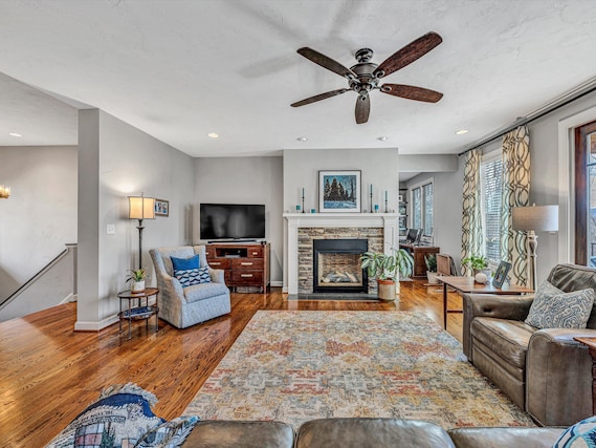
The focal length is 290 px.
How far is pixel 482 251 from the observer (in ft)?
15.8

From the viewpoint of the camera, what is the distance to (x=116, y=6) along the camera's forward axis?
1.81m

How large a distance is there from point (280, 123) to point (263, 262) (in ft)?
8.05

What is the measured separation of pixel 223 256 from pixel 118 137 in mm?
2454

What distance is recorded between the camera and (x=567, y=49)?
2.14 metres

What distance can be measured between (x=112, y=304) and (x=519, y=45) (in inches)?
190

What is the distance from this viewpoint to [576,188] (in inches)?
116

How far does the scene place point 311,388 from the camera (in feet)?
7.08

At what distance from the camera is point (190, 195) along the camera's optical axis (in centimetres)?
575

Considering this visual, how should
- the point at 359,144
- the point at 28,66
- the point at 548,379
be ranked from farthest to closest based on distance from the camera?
the point at 359,144 > the point at 28,66 > the point at 548,379

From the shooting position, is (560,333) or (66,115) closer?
(560,333)

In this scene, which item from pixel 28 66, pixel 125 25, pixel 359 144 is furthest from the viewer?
pixel 359 144

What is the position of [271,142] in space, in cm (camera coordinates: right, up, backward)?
(-42, 133, -474)

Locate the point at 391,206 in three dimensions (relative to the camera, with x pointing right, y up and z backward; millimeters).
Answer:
(1677, 317, -5121)

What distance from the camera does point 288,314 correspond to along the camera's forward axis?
3961 millimetres

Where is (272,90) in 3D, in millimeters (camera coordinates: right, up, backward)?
(-243, 1320, -2889)

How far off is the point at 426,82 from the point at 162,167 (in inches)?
159

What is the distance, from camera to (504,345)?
196 centimetres

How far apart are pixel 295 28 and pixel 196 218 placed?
4.52 m

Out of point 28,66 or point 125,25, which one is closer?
point 125,25

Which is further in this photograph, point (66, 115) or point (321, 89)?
point (66, 115)

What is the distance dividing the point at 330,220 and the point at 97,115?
140 inches

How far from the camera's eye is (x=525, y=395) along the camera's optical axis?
5.85 feet
